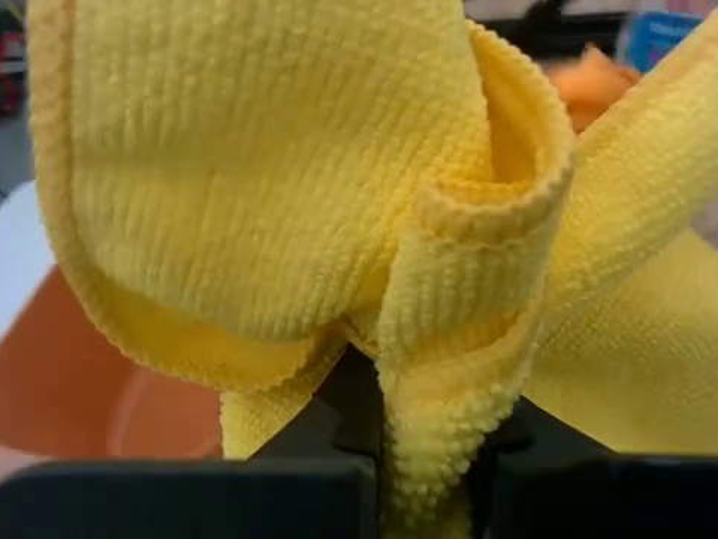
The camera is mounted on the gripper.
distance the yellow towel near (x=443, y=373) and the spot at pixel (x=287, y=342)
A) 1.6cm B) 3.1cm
B
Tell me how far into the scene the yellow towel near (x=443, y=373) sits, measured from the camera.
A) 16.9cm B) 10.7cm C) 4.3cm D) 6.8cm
D
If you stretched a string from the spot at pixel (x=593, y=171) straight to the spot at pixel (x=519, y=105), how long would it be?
2.1cm
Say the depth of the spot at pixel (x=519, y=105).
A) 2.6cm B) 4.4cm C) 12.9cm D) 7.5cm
D
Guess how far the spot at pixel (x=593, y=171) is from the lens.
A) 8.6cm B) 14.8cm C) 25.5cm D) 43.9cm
A
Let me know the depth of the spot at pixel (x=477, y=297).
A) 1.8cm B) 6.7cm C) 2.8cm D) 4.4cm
B
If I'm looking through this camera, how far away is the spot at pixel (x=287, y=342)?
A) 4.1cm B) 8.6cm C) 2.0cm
B
